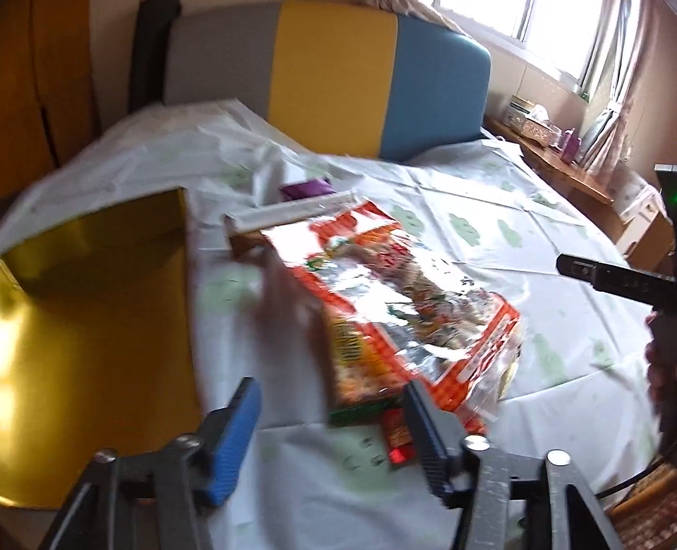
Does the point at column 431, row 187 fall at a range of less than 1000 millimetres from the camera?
Yes
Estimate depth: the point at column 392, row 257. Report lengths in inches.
Its depth is about 10.0 inches.
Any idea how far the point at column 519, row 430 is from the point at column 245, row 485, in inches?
Straight line: 8.5 inches.
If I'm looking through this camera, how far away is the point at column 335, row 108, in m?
The camera is 0.858 metres from the point at column 335, row 108.
